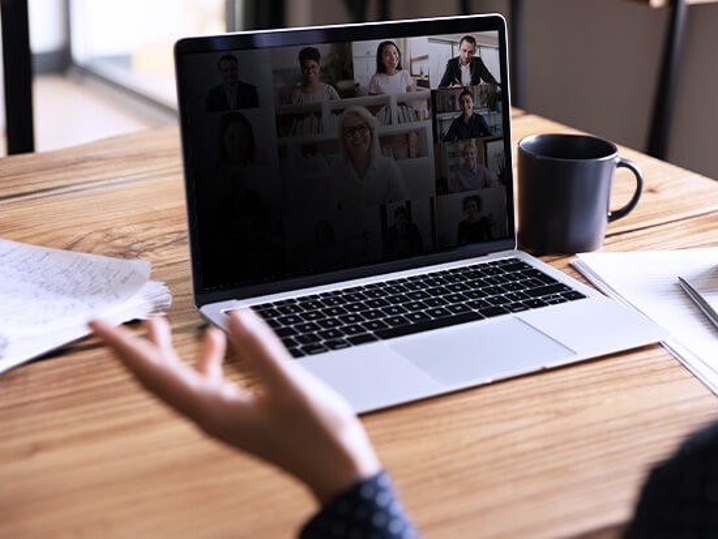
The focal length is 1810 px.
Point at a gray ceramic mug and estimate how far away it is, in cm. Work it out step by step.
Location: (568, 192)
Endpoints: (547, 252), (588, 136)
Size in pixels = sqrt((588 - 547)^2 + (252 - 136)^2) = 123 px
Physical size ≈ 10.5 cm
Depth = focal length * physical size / size in pixels = 1810 * 10.5 / 123 = 154.5 cm
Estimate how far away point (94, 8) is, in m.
3.211
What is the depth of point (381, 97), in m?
1.454
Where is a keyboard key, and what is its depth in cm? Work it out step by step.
Location: (428, 325)
Endpoints: (377, 336), (481, 315)
Size in pixels = sqrt((481 - 377)^2 + (336 - 315)^2) = 106 px
Physical size ≈ 8.1 cm
Depth = focal length * physical size / size in pixels = 1810 * 8.1 / 106 = 138.3 cm
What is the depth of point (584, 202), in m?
1.536
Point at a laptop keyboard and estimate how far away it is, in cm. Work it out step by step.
Location: (410, 306)
Endpoints: (272, 326), (580, 292)
Size in pixels = sqrt((580 - 272)^2 + (326 - 292)^2) = 310 px
Physical size ≈ 24.1 cm
Depth = focal length * physical size / size in pixels = 1810 * 24.1 / 310 = 140.7 cm
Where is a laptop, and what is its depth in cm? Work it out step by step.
Location: (375, 206)
Endpoints: (187, 38), (551, 367)
Size in pixels = sqrt((551 - 187)^2 + (367 - 38)^2) = 491 px
Physical size ≈ 38.6 cm
Depth = focal length * physical size / size in pixels = 1810 * 38.6 / 491 = 142.3 cm
